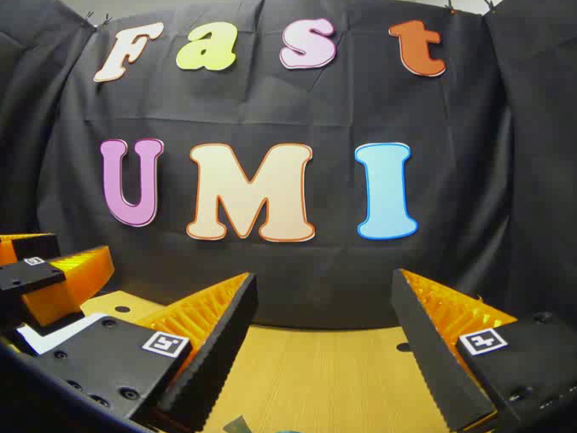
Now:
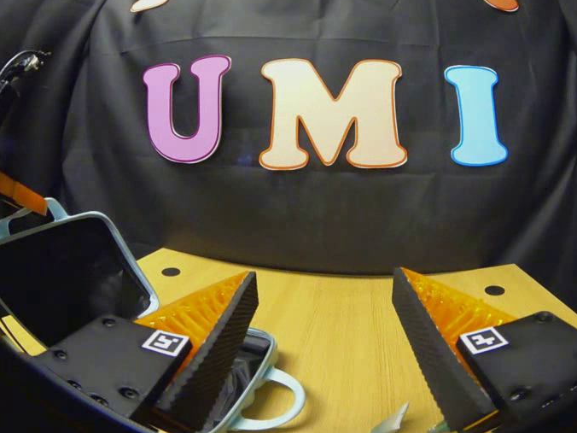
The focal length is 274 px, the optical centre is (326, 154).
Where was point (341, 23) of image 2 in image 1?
[262, 107]
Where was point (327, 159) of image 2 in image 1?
[242, 233]
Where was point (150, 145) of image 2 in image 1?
[106, 207]
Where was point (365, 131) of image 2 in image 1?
[276, 210]
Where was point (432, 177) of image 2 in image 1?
[339, 249]
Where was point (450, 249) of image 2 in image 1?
[364, 312]
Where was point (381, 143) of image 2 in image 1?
[290, 220]
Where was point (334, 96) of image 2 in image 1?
[249, 178]
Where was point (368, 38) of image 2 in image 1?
[284, 121]
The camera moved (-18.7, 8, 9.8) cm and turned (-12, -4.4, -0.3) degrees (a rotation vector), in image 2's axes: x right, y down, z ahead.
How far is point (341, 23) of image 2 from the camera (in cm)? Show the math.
In image 1: (262, 107)
Lens distortion: too large to triangulate
Depth ≈ 69.8 cm
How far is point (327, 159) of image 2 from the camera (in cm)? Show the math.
In image 1: (242, 233)
Lens distortion: too large to triangulate
Depth ≈ 69.1 cm
